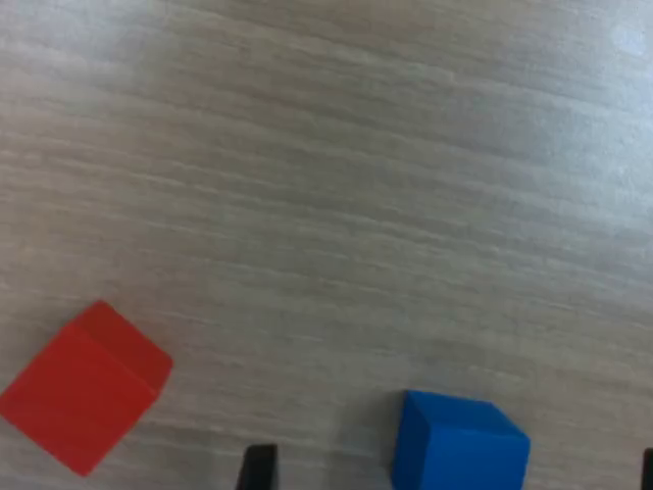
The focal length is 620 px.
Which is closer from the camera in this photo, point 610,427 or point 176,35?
point 176,35

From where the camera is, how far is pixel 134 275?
0.523 ft

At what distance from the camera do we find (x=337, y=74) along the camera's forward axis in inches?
6.28

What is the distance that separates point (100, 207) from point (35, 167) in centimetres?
1.8

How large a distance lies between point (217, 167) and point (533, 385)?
0.104m

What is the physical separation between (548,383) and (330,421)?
61 mm

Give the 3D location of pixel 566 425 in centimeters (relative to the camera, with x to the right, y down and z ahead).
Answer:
(6.7, 5.0, 17.6)

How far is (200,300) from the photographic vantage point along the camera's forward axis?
6.38 inches

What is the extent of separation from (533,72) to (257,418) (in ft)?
0.382

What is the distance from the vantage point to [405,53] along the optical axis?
16.1cm

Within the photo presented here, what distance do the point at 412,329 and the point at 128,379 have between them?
7.4cm

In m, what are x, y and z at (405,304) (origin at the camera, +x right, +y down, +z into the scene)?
(0.022, 0.016, 0.168)

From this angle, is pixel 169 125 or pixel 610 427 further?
pixel 610 427

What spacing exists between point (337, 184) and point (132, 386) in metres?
0.070

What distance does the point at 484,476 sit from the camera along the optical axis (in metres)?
0.148

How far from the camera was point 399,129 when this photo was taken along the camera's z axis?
0.533 feet

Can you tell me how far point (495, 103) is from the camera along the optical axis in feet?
0.540

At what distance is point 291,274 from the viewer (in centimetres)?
16.4

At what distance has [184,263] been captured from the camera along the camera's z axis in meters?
0.161

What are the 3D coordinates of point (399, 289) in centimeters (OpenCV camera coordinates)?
(2.0, 1.1, 16.7)
